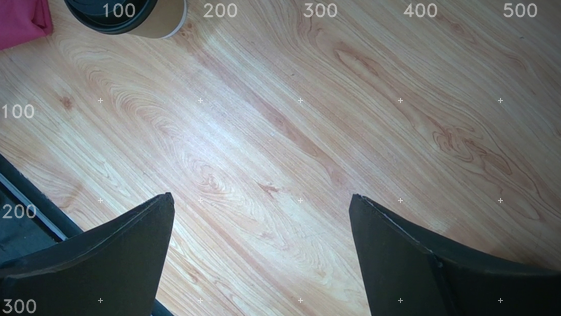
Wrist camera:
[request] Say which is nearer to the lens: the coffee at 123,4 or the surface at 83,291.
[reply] surface at 83,291
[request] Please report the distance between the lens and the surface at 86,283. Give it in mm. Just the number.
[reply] 75
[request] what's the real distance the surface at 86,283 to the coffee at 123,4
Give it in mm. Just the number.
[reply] 242
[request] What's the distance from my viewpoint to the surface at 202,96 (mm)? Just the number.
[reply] 357
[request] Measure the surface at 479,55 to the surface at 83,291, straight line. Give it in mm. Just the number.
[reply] 362
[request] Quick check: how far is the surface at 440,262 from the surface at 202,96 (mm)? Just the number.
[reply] 320
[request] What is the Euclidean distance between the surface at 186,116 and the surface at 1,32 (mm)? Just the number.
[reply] 231
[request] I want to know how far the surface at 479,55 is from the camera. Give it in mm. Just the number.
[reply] 319
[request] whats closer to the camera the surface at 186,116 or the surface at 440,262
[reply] surface at 440,262
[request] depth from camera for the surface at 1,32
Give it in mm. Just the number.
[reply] 352
